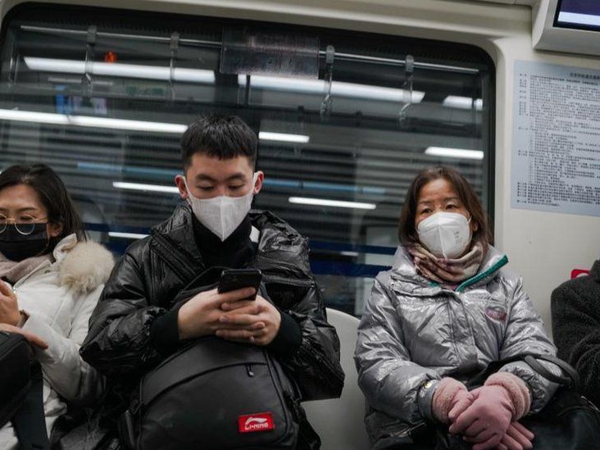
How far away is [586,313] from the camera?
2.58 meters

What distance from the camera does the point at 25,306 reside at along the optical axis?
7.31 ft

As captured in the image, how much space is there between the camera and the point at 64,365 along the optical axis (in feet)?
6.65

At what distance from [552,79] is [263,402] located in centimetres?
262

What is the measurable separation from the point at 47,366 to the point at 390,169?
208cm

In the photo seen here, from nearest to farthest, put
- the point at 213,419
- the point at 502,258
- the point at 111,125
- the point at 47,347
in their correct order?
the point at 213,419
the point at 47,347
the point at 502,258
the point at 111,125

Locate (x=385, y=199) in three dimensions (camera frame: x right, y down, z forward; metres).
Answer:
(0.48, -0.14, 3.31)

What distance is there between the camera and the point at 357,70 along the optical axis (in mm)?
3442

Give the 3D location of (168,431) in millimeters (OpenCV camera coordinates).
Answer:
(-351, 551, 1581)

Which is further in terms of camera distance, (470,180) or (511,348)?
(470,180)

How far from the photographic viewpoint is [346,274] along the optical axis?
3.17m

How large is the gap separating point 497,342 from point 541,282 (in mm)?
995

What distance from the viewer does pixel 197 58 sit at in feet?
11.0

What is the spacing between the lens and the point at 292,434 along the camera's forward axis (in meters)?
1.63

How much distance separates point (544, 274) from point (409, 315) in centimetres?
120

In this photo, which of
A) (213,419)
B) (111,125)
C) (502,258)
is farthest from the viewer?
(111,125)

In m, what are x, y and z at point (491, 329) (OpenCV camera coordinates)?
(0.73, 0.40, 2.26)

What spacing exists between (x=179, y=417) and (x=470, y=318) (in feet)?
3.84

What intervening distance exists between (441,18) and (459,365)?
6.61 ft

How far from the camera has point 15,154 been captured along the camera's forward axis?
3185 mm

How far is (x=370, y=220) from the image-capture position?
3276 millimetres

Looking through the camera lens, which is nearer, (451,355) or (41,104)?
(451,355)

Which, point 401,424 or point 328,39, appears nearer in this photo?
point 401,424
